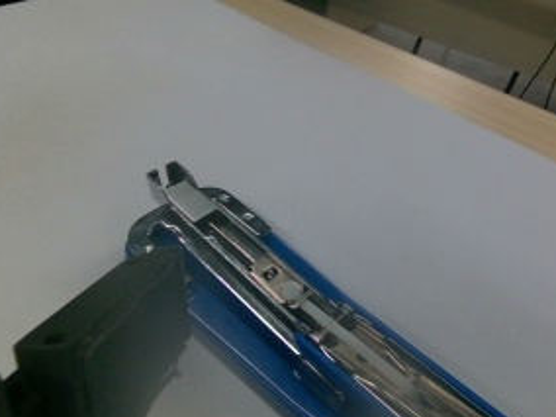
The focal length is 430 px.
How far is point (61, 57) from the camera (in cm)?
32.3
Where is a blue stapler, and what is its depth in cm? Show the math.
Location: (329, 365)
Edges: (284, 413), (366, 311)
Span in the image = sqrt((366 - 284)**2 + (413 - 311)**2) = 131 px
True span ~ 4.6 cm
Depth = focal length * true span / span in the image = 430 * 4.6 / 131 = 15.1 cm
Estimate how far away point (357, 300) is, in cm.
19.3
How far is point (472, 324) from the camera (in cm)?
18.9
